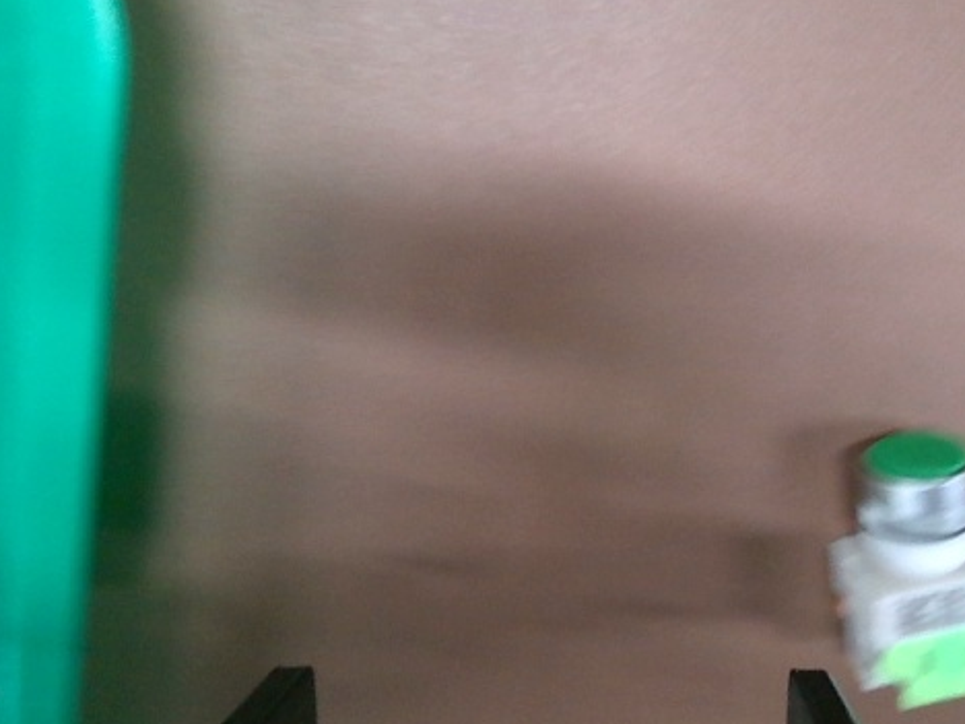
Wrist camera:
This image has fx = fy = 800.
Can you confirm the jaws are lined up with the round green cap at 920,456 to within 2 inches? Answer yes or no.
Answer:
no
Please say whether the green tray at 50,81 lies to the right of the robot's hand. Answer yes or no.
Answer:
no
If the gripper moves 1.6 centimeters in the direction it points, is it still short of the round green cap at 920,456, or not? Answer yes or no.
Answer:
yes
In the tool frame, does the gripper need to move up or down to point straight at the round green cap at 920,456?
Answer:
up
